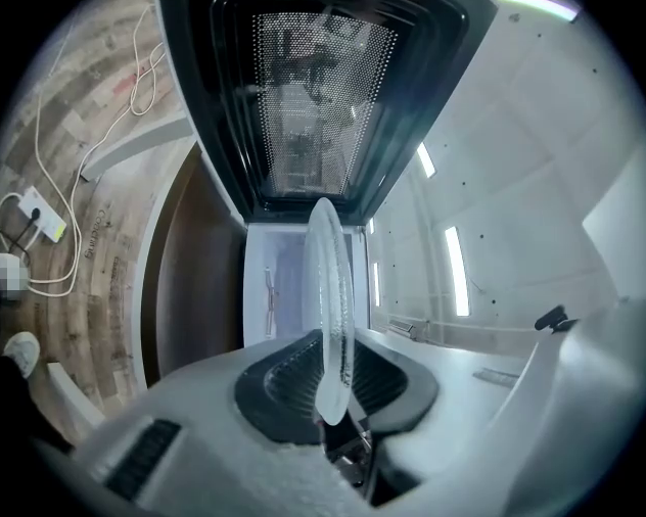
| depth of the point at <417, 174> (meters) | 3.3 |
| the point at <271, 187> distance from viewpoint (meters) | 0.2 |
| closer to camera (the point at <404, 154> vs the point at <401, 275>) | point at <404, 154> |
| straight-line distance the point at <404, 154> to the point at <401, 275> (meters) | 4.2 |
| the point at <435, 217>-the point at <399, 201> closer to camera | point at <435, 217> |
| est. distance the point at <399, 201> to the point at <435, 217> (meters) | 1.5 |
